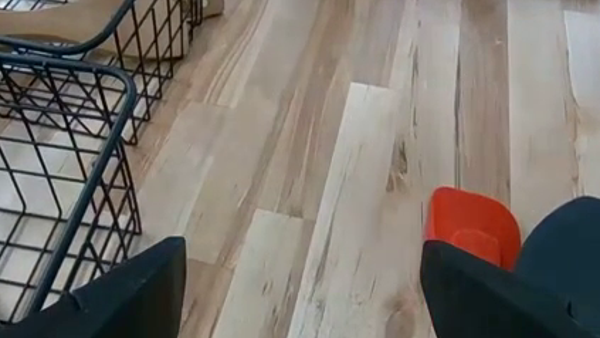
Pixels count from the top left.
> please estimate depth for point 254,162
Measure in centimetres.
~35.3 cm.
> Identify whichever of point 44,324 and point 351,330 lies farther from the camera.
Point 351,330.
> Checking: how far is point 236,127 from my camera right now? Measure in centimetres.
~37.3 cm.
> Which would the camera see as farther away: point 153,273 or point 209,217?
Point 209,217.
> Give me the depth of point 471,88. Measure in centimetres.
~40.9 cm.
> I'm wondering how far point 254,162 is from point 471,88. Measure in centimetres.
~20.1 cm.
